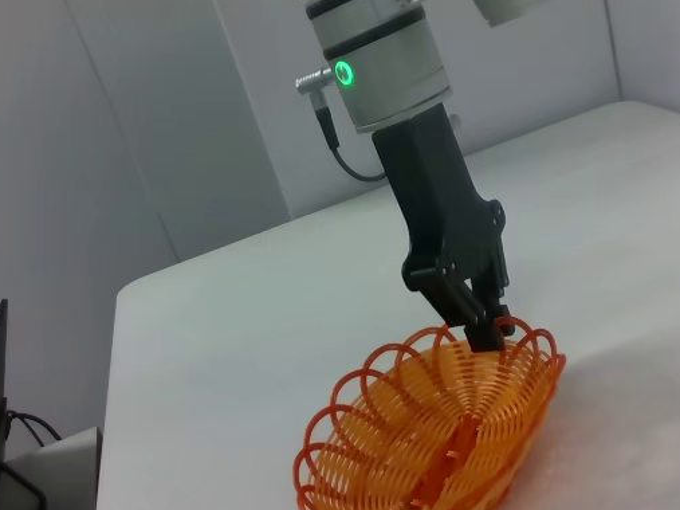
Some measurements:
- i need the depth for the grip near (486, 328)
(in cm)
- 48 cm
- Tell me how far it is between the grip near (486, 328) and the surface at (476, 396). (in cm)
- 4 cm
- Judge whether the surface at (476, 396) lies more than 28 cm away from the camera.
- yes
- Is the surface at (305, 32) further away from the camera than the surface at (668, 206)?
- yes
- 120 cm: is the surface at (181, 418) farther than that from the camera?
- no
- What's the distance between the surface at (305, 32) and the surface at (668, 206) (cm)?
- 40 cm
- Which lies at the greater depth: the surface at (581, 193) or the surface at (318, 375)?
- the surface at (581, 193)
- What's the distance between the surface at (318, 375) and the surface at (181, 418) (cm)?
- 10 cm
